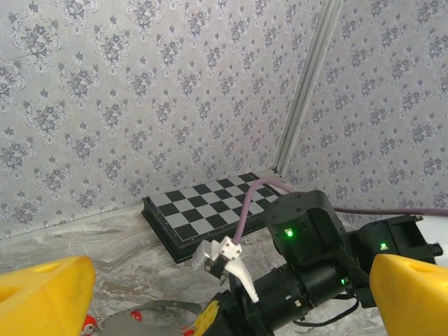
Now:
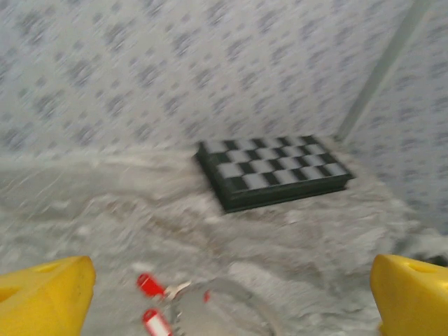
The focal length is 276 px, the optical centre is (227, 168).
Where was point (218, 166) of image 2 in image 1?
[166, 218]
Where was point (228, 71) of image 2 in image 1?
[162, 130]
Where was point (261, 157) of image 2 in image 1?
[204, 203]
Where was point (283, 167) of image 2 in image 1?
[226, 208]
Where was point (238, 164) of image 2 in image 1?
[183, 213]
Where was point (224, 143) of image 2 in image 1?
[168, 195]
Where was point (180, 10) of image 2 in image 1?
[107, 87]
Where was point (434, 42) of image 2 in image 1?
[332, 82]
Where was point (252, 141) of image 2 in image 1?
[194, 188]
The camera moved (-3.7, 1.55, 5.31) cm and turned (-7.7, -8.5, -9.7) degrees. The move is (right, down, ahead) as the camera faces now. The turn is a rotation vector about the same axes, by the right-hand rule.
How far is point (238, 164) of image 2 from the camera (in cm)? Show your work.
Match in image 1: (183, 213)
Lens distortion: small
Corrected for the turn = (183, 213) rotated by (7.7, 8.5, 9.7) degrees = (221, 171)
Parallax in x = 221 - 238 = -17 px
Pixels from centre = 221 - 227 = -6 px
Depth = (focal length * move right - pixels from centre * move ahead) / parallax = (276 * (-3.7) - (-6) * 5.31) / (-17) = (-1021.2 - (-31.86)) / (-17) = -989.34 / (-17) = 58.2 cm
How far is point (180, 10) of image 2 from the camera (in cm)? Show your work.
Match in image 1: (107, 87)
Lens distortion: small
Corrected for the turn = (107, 87) rotated by (7.7, 8.5, 9.7) degrees = (166, 34)
Parallax in y = 34 - 10 = 24 px
Pixels from centre = 34 - 168 = -134 px
Depth = (focal length * move down - pixels from centre * move ahead) / parallax = (276 * 1.55 - (-134) * 5.31) / 24 = (427.8 - (-711.54)) / 24 = 1139.34 / 24 = 47.5 cm
